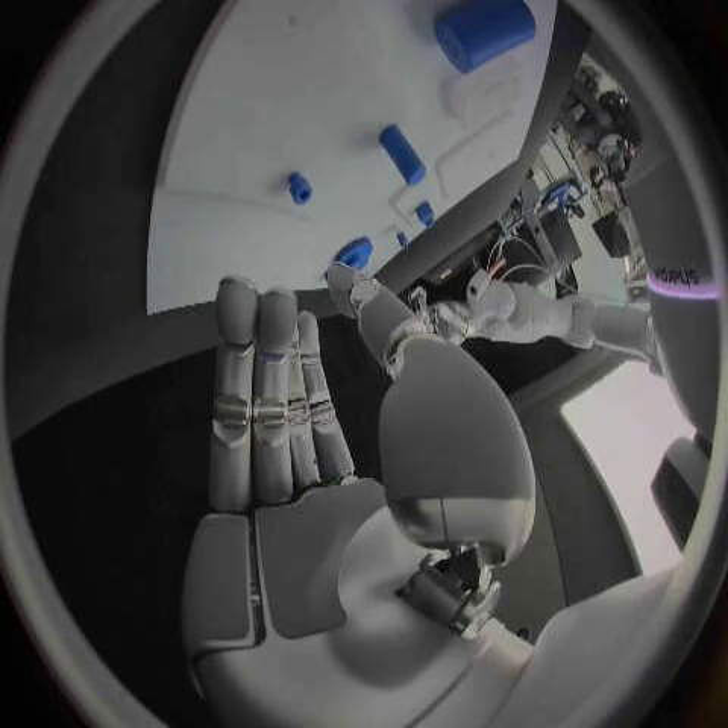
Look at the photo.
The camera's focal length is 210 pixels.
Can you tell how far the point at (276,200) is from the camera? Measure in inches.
The point at (276,200) sits about 5 inches away.
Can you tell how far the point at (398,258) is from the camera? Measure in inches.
The point at (398,258) sits about 17 inches away.
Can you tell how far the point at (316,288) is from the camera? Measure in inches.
The point at (316,288) sits about 12 inches away.
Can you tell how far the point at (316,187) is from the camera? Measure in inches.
The point at (316,187) sits about 5 inches away.
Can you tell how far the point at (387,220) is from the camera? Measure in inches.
The point at (387,220) sits about 10 inches away.
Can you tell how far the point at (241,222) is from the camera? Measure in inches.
The point at (241,222) sits about 5 inches away.
